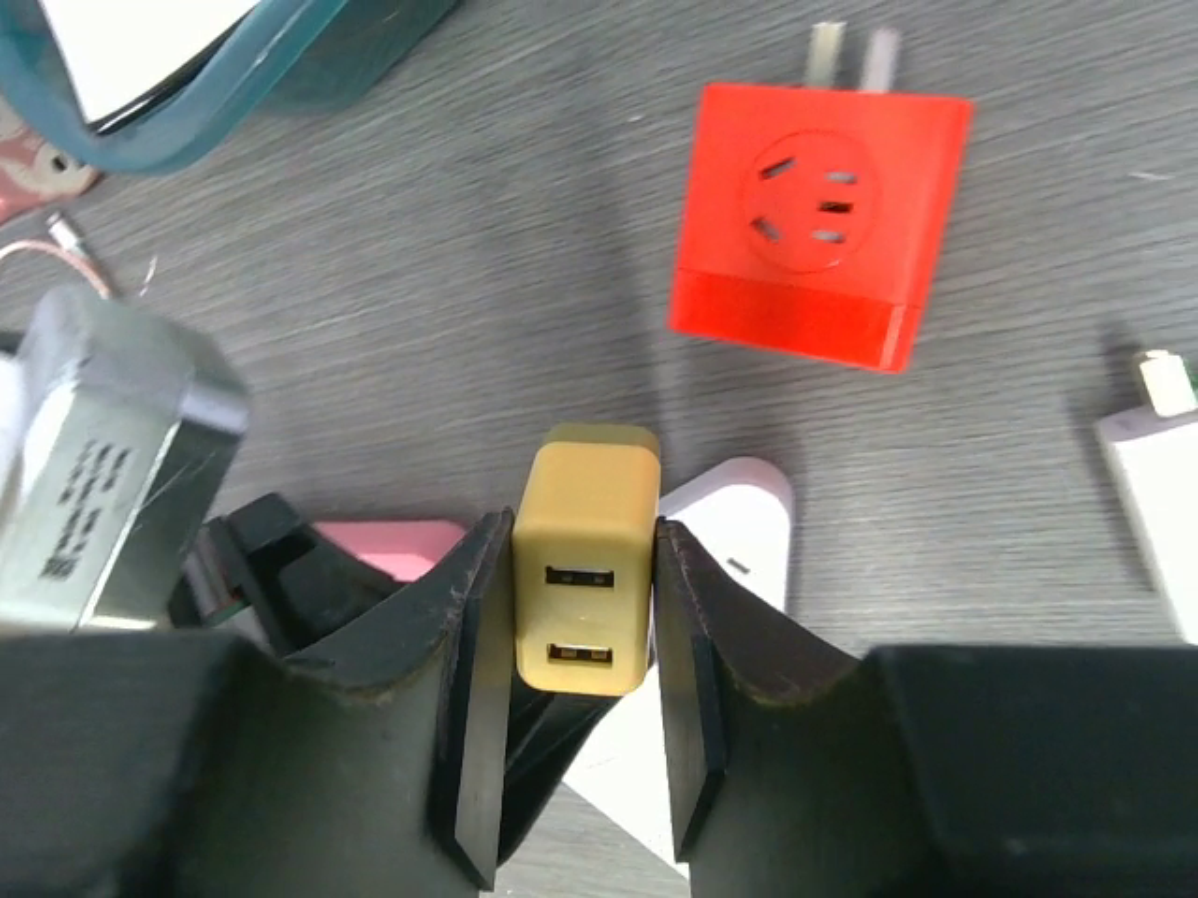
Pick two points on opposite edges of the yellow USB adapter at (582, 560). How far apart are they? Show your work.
True size: about 5.6 cm
Opposite edges: (573, 693), (592, 426)
Apparent size = sqrt((592 - 573)^2 + (693 - 426)^2) = 268 px
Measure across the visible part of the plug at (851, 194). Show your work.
True size: about 5.9 cm
Opposite edges: (691, 164), (947, 212)
Apparent size = sqrt((947 - 691)^2 + (212 - 164)^2) = 260 px
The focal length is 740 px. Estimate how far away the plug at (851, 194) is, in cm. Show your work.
Depth = focal length * true size / apparent size = 740 * 5.9 / 260 = 16.8 cm
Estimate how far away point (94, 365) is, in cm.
9.3
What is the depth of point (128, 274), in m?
0.353
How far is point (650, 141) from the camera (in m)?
0.235
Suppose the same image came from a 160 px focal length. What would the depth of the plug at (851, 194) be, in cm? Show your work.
Depth = focal length * true size / apparent size = 160 * 5.9 / 260 = 3.6 cm
